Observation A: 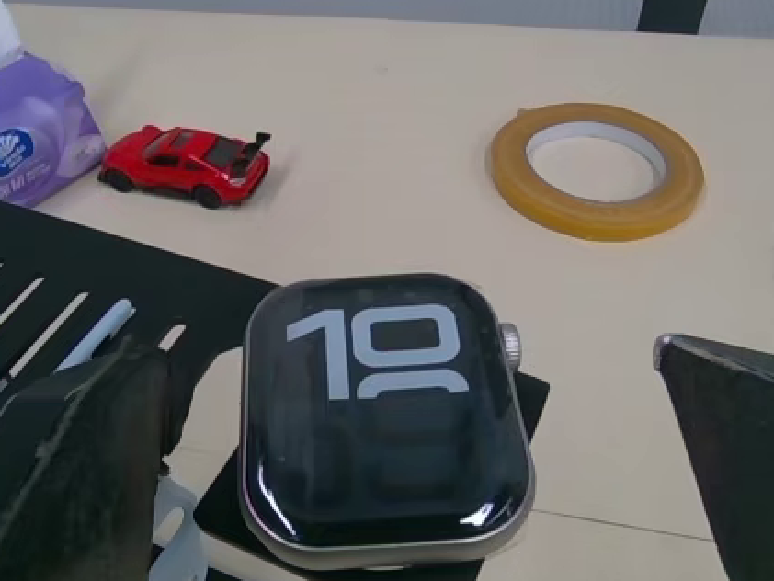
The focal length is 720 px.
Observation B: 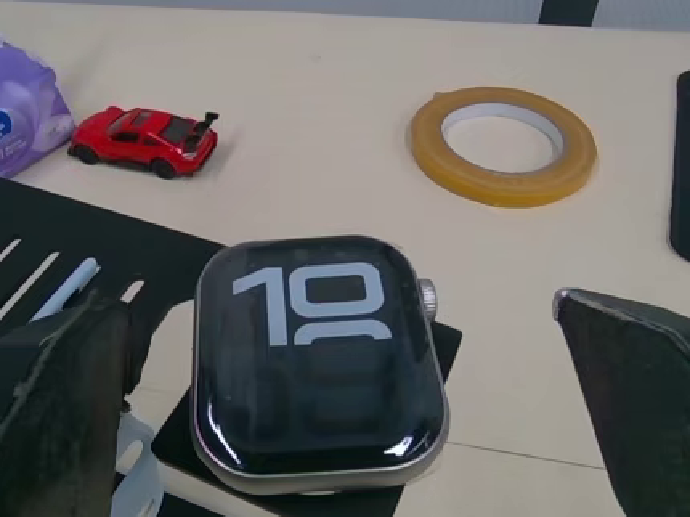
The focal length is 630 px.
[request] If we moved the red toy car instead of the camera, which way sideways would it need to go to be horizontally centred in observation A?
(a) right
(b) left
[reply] (a)
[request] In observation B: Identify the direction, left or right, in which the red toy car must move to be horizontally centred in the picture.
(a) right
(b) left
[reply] (a)
